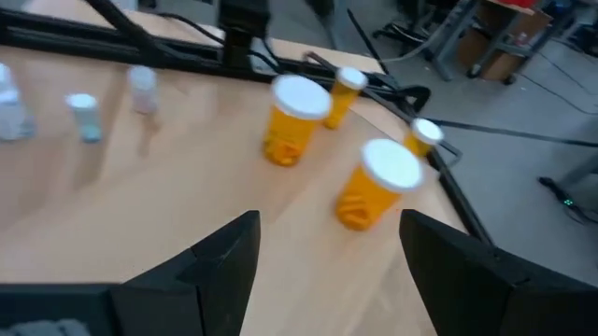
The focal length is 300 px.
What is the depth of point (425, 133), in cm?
25.6
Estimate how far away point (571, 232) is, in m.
1.981
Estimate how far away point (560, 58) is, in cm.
417.5
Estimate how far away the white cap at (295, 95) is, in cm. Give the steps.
True span ≈ 4.6 cm
Endpoints: (272, 88), (330, 107)
Span in the image = √((330 - 272)² + (107 - 88)²) = 61 px
Distance = focal length · true span / span in the image = 300 · 4.6 / 61 = 22.6 cm
